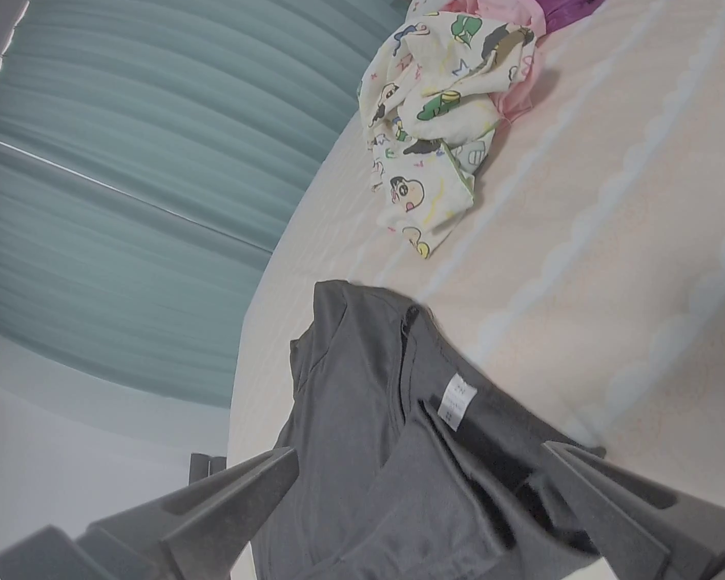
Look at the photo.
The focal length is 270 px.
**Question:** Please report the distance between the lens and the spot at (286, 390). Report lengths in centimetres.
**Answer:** That's 43.6cm.

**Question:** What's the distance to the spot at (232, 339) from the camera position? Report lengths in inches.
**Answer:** I'd say 78.5in.

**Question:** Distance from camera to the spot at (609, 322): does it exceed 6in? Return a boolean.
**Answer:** False

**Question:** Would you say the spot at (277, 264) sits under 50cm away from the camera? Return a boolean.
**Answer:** False

